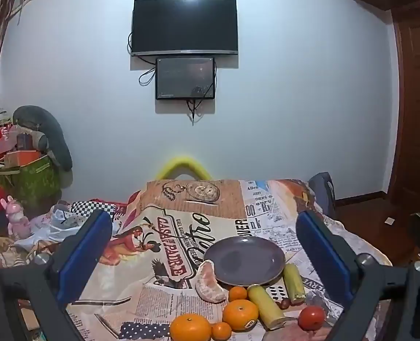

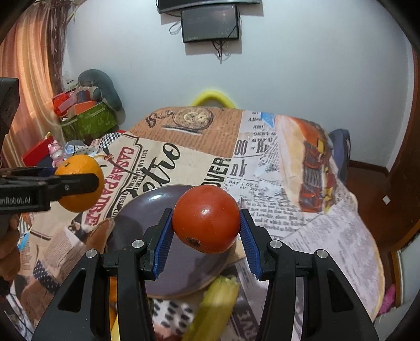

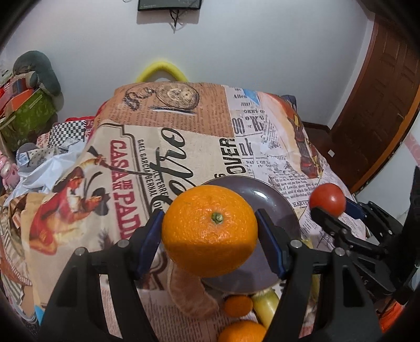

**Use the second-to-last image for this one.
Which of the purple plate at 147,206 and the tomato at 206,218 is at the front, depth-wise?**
Should be the tomato.

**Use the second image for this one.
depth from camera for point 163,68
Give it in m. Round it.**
Depth: 1.1 m.

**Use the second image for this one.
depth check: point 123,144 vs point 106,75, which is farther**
I think point 106,75.

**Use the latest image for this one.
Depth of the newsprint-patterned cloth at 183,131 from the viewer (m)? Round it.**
Estimated at 0.4 m.

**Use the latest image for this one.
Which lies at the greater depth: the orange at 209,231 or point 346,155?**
Point 346,155 is the more distant one.

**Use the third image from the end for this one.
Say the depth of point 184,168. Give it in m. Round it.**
Estimated at 1.6 m.

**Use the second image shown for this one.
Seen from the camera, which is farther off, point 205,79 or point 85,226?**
Point 205,79 is deeper.

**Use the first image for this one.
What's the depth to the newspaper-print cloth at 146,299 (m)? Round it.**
It's roughly 0.4 m from the lens.

